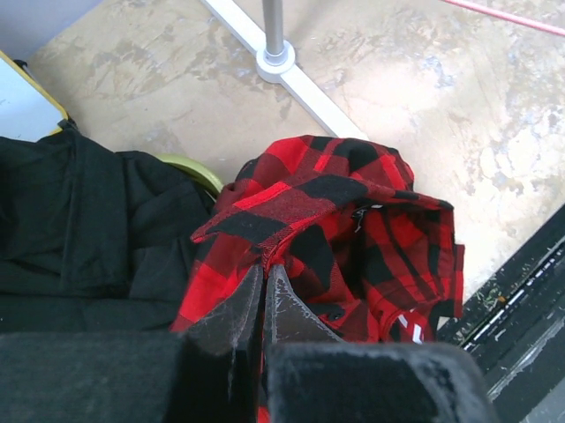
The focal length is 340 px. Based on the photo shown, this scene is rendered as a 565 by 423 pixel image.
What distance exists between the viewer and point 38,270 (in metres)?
0.275

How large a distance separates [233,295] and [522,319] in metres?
0.505

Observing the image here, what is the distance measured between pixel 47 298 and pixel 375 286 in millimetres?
277

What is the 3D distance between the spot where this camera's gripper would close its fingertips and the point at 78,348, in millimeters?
117

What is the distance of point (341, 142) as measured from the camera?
1.064 feet

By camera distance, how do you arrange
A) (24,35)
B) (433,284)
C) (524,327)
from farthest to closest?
(24,35)
(524,327)
(433,284)

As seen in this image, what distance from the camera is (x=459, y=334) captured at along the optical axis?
1.514 feet

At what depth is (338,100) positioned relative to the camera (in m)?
0.510

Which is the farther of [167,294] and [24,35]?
[24,35]

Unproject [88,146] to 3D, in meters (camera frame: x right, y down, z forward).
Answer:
(-0.171, -0.059, 0.294)

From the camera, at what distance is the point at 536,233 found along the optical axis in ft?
1.584

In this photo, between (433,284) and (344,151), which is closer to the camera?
(344,151)

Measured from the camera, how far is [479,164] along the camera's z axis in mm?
496

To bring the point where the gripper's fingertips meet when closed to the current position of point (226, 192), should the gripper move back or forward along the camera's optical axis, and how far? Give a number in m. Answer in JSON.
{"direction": "forward", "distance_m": 0.136}

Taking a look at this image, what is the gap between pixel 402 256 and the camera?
35.0cm

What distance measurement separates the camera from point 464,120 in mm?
506

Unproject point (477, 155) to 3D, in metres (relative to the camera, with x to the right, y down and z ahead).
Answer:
(0.278, -0.086, 0.498)

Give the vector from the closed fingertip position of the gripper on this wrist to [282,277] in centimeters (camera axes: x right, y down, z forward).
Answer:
(0.6, -0.2, -2.4)

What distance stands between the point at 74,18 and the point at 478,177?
65.9 centimetres

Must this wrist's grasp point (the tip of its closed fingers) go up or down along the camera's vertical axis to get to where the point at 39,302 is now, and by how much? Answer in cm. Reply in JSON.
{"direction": "down", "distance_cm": 4.6}

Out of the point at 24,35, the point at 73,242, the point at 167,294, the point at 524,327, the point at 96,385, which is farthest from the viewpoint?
the point at 24,35

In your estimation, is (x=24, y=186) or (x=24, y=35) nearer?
(x=24, y=186)

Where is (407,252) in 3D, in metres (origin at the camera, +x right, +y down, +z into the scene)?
(0.127, 0.040, 0.360)

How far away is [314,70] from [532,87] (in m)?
0.331

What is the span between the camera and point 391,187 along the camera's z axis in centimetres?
33.5

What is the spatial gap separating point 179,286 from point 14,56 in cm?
48.8

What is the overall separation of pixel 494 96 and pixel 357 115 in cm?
21.2
